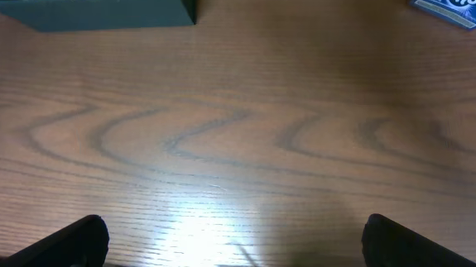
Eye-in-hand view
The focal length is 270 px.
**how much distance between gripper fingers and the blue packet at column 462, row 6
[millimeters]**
About 355 millimeters.

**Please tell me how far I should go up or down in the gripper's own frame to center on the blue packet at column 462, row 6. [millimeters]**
Up: 80 millimeters.

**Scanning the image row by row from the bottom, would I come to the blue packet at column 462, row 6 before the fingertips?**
No.

